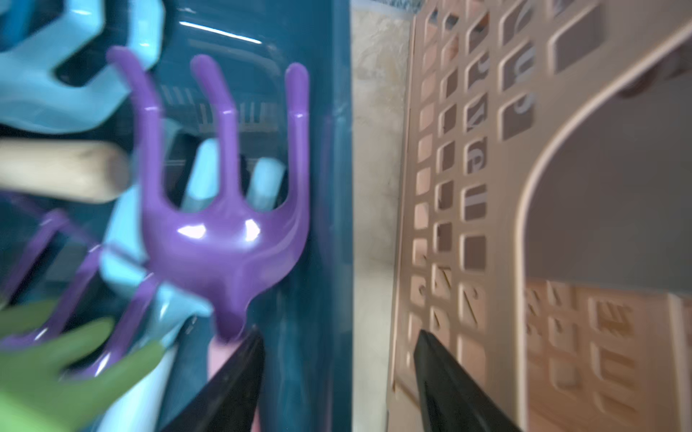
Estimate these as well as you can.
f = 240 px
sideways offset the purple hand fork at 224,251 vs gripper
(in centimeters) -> 5.0 to the left
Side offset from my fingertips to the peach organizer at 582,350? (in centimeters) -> 13.5 to the right
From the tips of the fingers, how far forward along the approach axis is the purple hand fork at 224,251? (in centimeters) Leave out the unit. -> 2.2
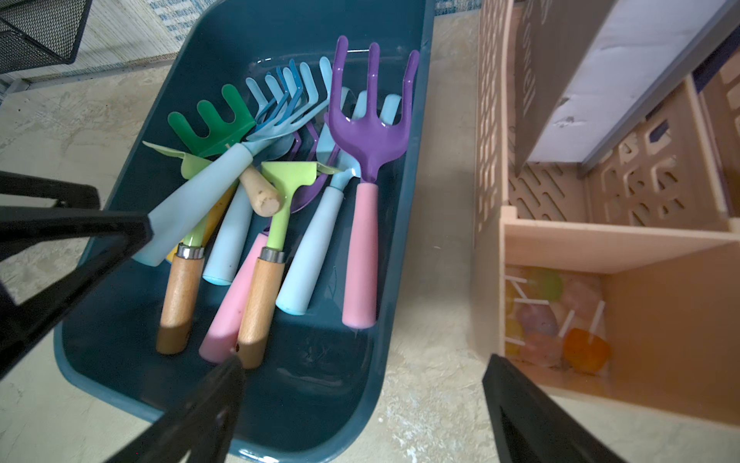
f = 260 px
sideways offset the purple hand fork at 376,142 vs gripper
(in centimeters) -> 0.7 to the right
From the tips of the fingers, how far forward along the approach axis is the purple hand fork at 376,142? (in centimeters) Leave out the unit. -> 17.3
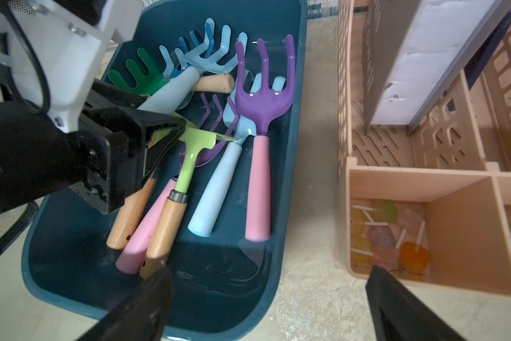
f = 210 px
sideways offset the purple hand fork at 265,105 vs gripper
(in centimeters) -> 0.9 to the left
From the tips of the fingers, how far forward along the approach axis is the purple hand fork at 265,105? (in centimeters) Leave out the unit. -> 19.1
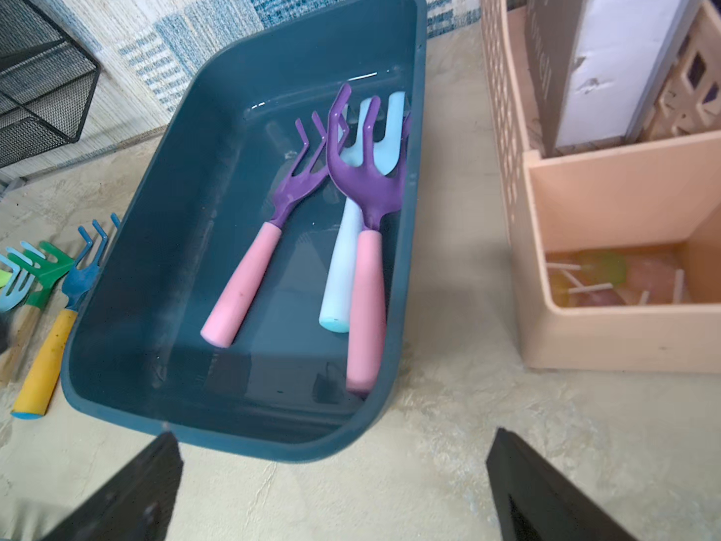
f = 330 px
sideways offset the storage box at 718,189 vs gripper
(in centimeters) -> 16.4 to the right
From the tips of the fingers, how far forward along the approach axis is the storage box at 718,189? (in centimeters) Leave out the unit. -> 8.1
